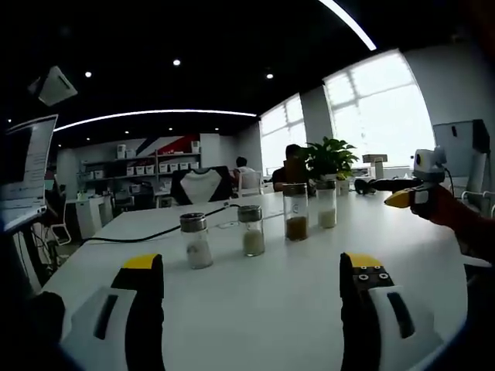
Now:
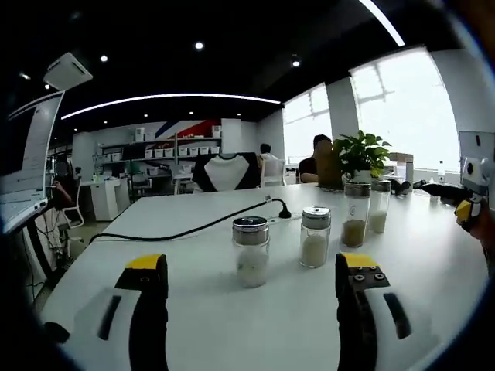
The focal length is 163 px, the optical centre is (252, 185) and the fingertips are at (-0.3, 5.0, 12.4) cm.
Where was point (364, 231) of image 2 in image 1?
[306, 226]
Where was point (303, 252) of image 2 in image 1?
[244, 243]
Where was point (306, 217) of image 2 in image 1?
[240, 213]
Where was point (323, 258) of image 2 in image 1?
[261, 247]
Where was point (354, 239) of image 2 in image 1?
[295, 234]
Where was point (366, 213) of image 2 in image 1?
[310, 210]
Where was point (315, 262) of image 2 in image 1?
[254, 251]
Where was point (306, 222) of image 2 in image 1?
[241, 217]
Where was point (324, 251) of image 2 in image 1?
[261, 242]
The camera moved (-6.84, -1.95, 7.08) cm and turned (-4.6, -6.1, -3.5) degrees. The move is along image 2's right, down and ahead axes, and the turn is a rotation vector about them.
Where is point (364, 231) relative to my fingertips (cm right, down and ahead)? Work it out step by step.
In image 1: (306, 226)
Lens distortion: too large to triangulate
Depth ≈ 25.2 cm
Right of the camera ≈ 21.7 cm
Down from the camera ≈ 9.0 cm
From the fingertips = (right, down, depth) − fingertips = (21.7, 9.0, 25.2) − (-0.3, 5.0, 12.4) = (22.0, 4.0, 12.8) cm
Would the fingertips close on that exact spot? no
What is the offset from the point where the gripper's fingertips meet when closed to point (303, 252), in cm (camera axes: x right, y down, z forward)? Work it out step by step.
In image 1: (244, 243)
Lens distortion: too large to triangulate
Depth ≈ 22.4 cm
Right of the camera ≈ 7.7 cm
Down from the camera ≈ 10.2 cm
From the fingertips = (right, down, depth) − fingertips = (7.7, 10.2, 22.4) − (-0.3, 5.0, 12.4) = (8.0, 5.2, 10.0) cm
Would the fingertips close on that exact spot? no
